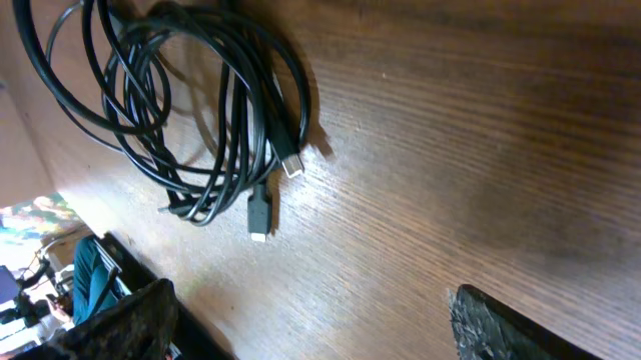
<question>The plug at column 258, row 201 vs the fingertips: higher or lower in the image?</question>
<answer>Higher.</answer>
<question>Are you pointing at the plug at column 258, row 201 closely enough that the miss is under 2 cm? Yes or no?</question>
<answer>No.</answer>
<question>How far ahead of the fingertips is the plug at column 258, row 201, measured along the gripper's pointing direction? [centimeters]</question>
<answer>8.0 cm.</answer>
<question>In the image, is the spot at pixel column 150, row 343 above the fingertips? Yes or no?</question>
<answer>No.</answer>
